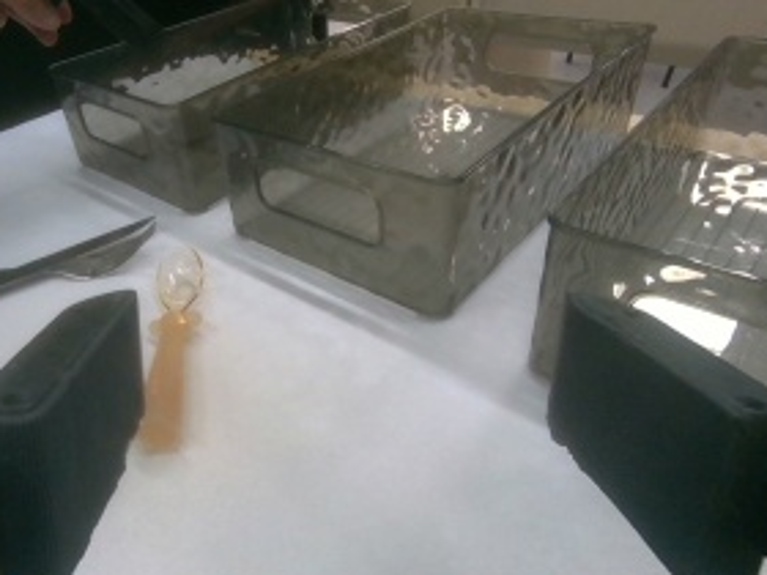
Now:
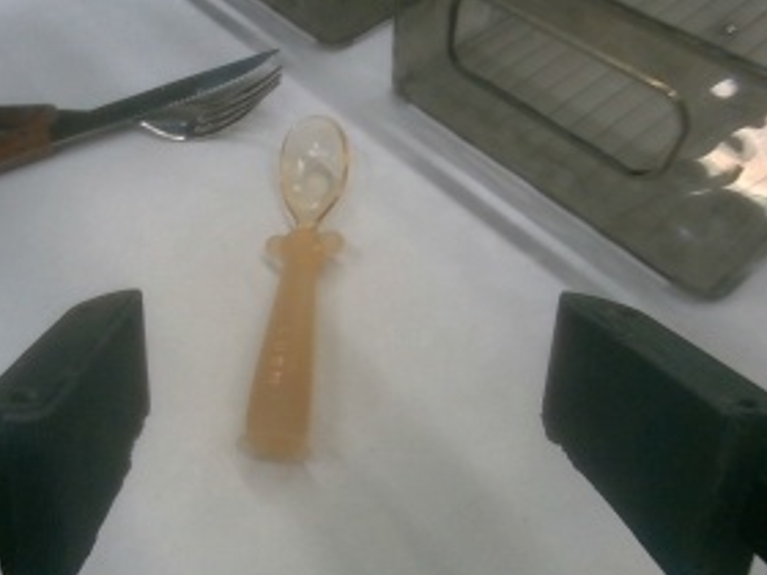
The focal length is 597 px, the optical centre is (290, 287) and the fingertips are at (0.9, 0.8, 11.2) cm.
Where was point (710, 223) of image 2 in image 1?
[419, 268]
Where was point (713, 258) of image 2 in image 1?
[429, 289]
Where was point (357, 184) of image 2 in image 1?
[213, 288]
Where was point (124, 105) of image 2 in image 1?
[43, 261]
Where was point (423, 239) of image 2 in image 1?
[258, 313]
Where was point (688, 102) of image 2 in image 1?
[378, 196]
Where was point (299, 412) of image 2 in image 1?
[175, 421]
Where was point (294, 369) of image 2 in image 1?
[170, 396]
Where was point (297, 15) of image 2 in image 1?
[167, 195]
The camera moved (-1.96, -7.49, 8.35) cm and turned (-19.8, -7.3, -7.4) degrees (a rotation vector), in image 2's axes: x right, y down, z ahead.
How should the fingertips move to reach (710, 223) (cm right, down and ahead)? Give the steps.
In image 1: (419, 268)
Lens distortion: small
With the camera's turn undone = (419, 268) rotated by (19.8, 7.3, 7.4) degrees = (530, 70)
Disparity in x = 530 - 710 = -180 px
Pixels from centre = 530 - 290 = 240 px
Depth = (focal length * move right - pixels from centre * move ahead) / disparity = (597 * (-1.96) - 240 * 8.35) / (-180) = (-1170.12 - 2004) / (-180) = -3174.12 / (-180) = 17.6 cm
Right of the camera = (x - centre x) * depth / focal length = (710 - 290) * 17.6 / 597 = 12.4 cm
Down from the camera = (y - centre y) * depth / focal length = (223 - 287) * 17.6 / 597 = -1.9 cm
From the fingertips = (right, down, depth) - fingertips = (12.4, -1.9, 17.6) - (0.9, 0.8, 11.2) = (11.5, -2.7, 6.4) cm
Between the fingers? no
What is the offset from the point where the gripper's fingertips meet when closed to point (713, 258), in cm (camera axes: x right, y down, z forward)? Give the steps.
In image 1: (429, 289)
Lens distortion: small
With the camera's turn undone = (429, 289) rotated by (19.8, 7.3, 7.4) degrees = (536, 96)
Disparity in x = 536 - 713 = -177 px
Pixels from centre = 536 - 290 = 246 px
Depth = (focal length * move right - pixels from centre * move ahead) / disparity = (597 * (-1.96) - 246 * 8.35) / (-177) = (-1170.12 - 2054.1) / (-177) = -3224.22 / (-177) = 18.2 cm
Right of the camera = (x - centre x) * depth / focal length = (713 - 290) * 18.2 / 597 = 12.9 cm
Down from the camera = (y - centre y) * depth / focal length = (258 - 287) * 18.2 / 597 = -0.9 cm
From the fingertips = (right, down, depth) - fingertips = (12.9, -0.9, 18.2) - (0.9, 0.8, 11.2) = (12.0, -1.7, 7.0) cm
Between the fingers? no
